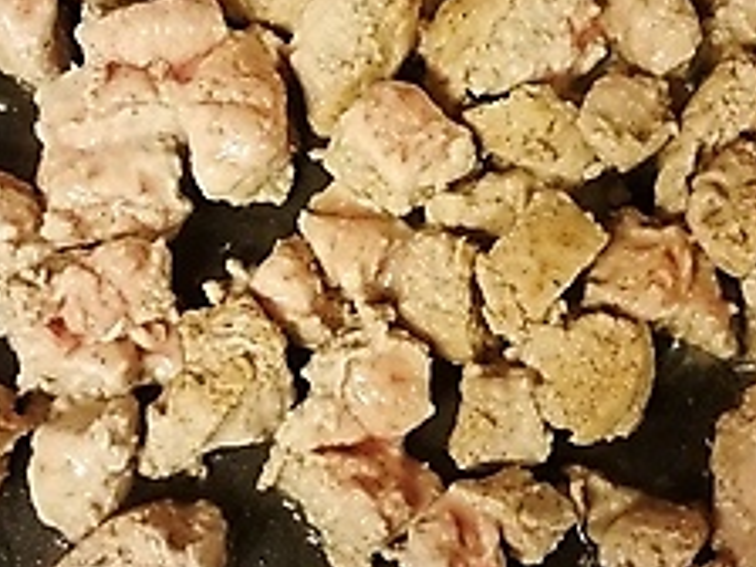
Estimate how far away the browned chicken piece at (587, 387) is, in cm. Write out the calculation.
Edges: (518, 358), (656, 359)
Physical size ≈ 3.0 cm
Apparent size = sqrt((656 - 518)^2 + (359 - 358)^2) = 138 px
Focal length ≈ 1350 px
Distance = focal length * physical size / apparent size = 1350 * 3.0 / 138 = 29.3 cm
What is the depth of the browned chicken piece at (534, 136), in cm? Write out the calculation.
Edges: (521, 86), (566, 187)
Physical size ≈ 2.5 cm
Apparent size = sqrt((566 - 521)^2 + (187 - 86)^2) = 111 px
Distance = focal length * physical size / apparent size = 1350 * 2.5 / 111 = 30.4 cm
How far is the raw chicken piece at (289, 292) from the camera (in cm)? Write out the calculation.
Edges: (267, 254), (335, 335)
Physical size ≈ 2.3 cm
Apparent size = sqrt((335 - 267)^2 + (335 - 254)^2) = 106 px
Distance = focal length * physical size / apparent size = 1350 * 2.3 / 106 = 29.3 cm
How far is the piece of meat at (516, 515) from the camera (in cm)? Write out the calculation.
Edges: (465, 478), (542, 562)
Physical size ≈ 2.5 cm
Apparent size = sqrt((542 - 465)^2 + (562 - 478)^2) = 114 px
Distance = focal length * physical size / apparent size = 1350 * 2.5 / 114 = 29.6 cm
